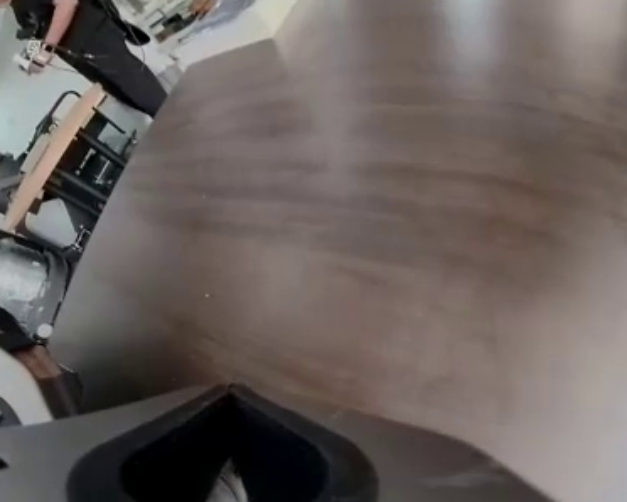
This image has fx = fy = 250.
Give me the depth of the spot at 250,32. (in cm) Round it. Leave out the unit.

30

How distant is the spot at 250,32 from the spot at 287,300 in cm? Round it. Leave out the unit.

38

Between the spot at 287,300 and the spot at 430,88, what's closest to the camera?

spot at 287,300

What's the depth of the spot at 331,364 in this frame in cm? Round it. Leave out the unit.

15

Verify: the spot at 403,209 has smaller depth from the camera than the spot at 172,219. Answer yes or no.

Yes

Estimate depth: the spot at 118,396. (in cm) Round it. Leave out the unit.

17

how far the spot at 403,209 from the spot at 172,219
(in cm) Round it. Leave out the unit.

21

